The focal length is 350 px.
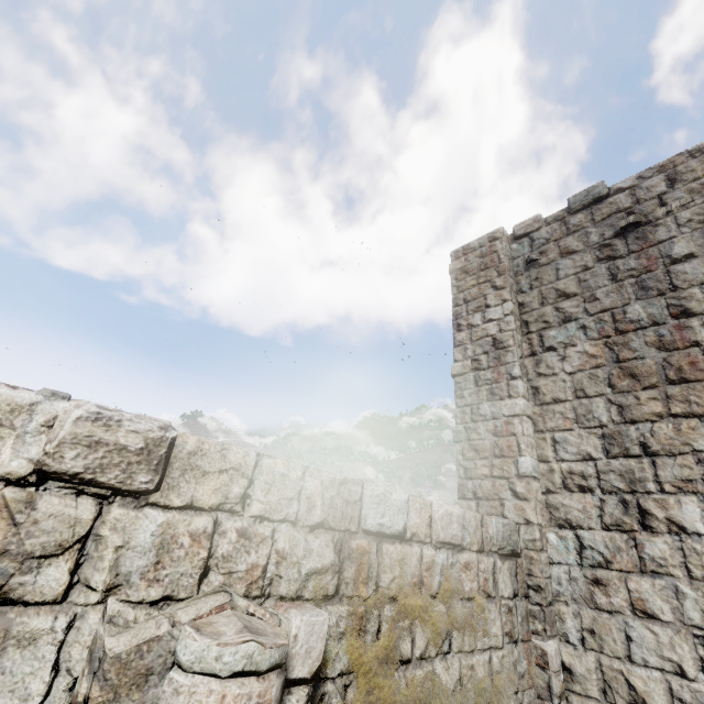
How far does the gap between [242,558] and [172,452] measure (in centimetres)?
85

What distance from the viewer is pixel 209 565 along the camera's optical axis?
218cm

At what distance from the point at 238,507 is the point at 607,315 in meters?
6.33

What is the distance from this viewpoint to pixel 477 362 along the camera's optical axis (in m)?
6.92

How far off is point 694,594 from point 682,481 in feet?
4.11

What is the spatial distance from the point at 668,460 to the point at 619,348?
1.74 metres

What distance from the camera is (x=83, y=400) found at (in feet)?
6.37

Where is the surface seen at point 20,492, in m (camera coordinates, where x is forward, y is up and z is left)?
(1.69, -0.67, 1.59)

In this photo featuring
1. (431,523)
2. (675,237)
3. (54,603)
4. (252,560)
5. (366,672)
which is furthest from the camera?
(675,237)

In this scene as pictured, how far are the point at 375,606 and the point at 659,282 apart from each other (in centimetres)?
617

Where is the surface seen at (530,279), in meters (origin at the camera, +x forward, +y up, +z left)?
(7.16, 1.46, -3.63)

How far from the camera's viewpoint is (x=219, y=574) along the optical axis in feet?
7.24

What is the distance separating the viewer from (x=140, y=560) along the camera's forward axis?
1947mm

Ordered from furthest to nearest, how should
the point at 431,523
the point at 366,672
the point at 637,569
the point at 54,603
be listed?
the point at 637,569, the point at 431,523, the point at 366,672, the point at 54,603

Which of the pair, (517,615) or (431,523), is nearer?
(431,523)

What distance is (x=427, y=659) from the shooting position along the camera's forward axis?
327 cm

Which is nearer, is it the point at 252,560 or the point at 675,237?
the point at 252,560

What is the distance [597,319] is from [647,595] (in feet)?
12.9

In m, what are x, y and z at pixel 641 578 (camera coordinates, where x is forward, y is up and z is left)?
(4.43, -2.84, -3.64)

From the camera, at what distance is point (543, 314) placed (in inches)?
263

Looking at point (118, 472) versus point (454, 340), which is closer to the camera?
point (118, 472)

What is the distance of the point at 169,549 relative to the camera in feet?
6.75

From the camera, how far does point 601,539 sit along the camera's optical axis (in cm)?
485
